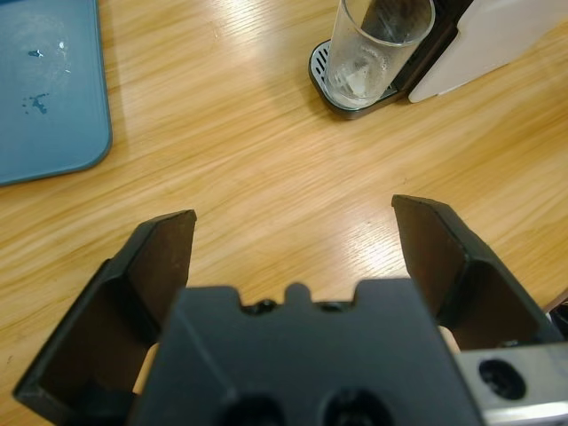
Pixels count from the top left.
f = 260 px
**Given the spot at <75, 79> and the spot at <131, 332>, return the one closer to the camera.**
the spot at <131, 332>

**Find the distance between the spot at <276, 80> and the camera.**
The depth is 11.5 inches.

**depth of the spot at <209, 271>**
It's about 10.1 inches away.

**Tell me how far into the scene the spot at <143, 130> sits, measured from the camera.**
It's roughly 10.6 inches from the lens.

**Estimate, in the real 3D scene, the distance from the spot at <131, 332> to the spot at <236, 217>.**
I'd say 7.5 inches.

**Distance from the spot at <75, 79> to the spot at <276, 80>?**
Close to 8.2 inches.

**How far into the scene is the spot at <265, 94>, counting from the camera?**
11.4 inches, roughly.

